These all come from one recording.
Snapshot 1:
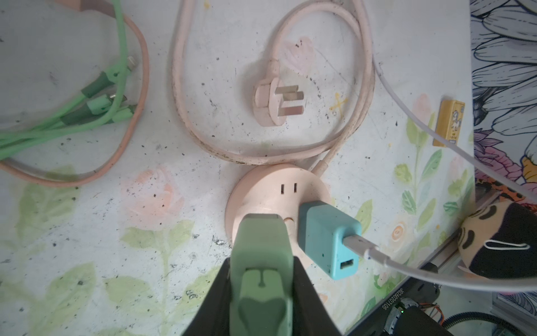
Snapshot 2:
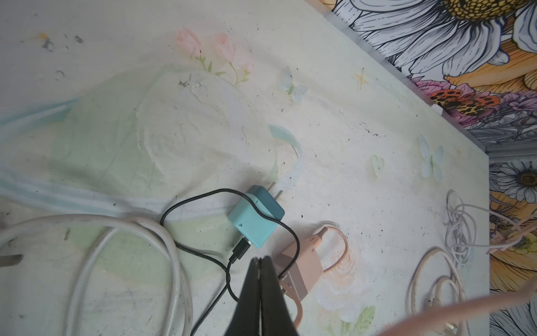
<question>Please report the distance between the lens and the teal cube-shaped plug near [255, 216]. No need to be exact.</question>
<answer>Approximately 183mm</answer>
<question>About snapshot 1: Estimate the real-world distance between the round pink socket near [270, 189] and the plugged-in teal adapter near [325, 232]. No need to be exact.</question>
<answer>Approximately 52mm</answer>
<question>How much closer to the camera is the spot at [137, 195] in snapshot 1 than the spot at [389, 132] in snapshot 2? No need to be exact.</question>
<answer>191mm</answer>
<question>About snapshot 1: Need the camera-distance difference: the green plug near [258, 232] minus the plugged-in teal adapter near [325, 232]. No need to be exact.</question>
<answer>Approximately -50mm</answer>
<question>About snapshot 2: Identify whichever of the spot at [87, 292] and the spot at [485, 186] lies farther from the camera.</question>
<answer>The spot at [485, 186]</answer>
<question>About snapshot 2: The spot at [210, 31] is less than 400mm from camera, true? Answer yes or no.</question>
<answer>Yes</answer>
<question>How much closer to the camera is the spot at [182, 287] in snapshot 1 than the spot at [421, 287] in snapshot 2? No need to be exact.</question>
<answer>179mm</answer>
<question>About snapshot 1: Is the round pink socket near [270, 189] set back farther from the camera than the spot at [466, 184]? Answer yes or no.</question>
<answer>No</answer>
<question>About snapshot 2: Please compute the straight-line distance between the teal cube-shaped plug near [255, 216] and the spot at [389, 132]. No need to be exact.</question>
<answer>Approximately 301mm</answer>
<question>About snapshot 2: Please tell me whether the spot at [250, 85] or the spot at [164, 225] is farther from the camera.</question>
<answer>The spot at [250, 85]</answer>
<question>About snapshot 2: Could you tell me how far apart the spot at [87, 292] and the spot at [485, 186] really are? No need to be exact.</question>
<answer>Approximately 859mm</answer>
